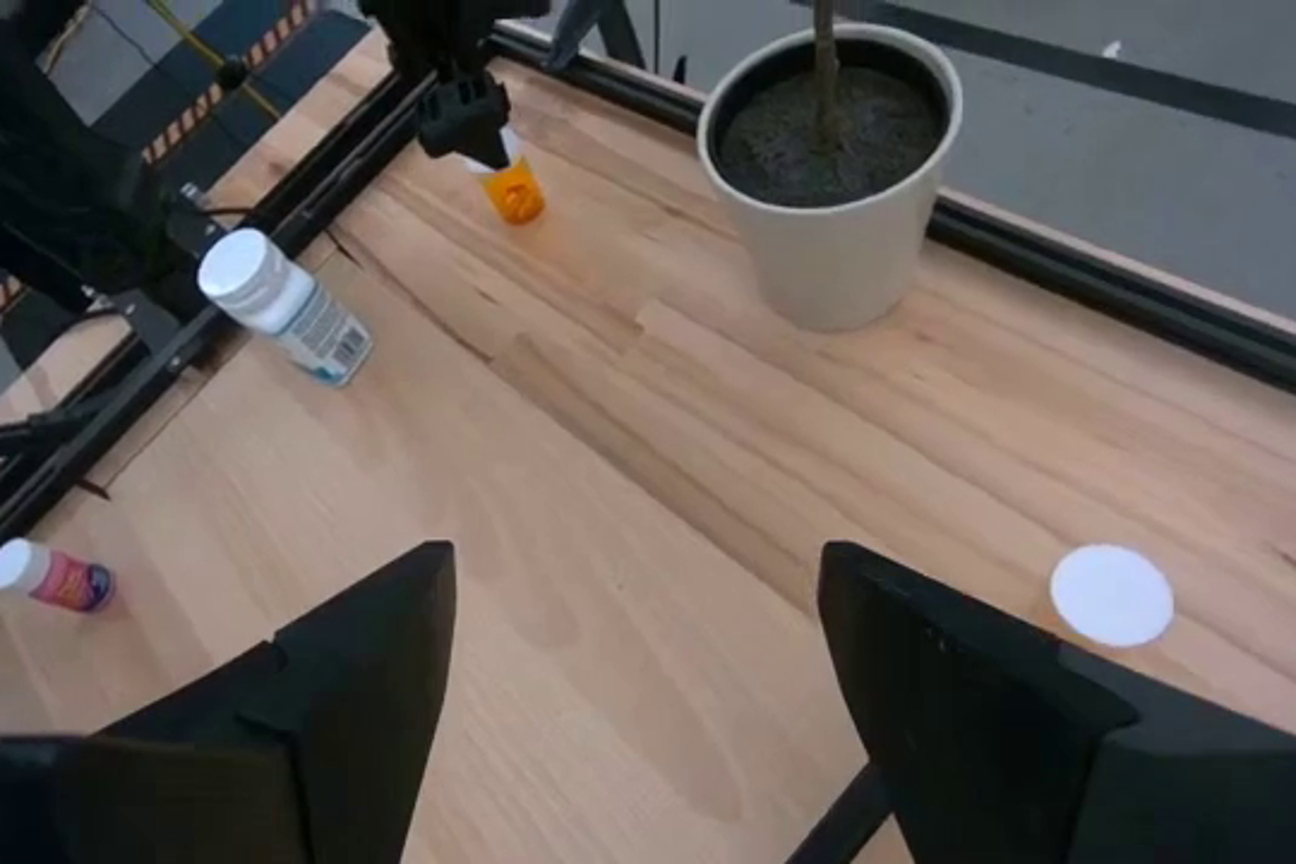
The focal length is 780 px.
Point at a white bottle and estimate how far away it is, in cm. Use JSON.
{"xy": [267, 291], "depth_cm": 36.7}
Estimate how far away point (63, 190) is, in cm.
56.2
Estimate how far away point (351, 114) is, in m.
0.77
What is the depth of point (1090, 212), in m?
1.41
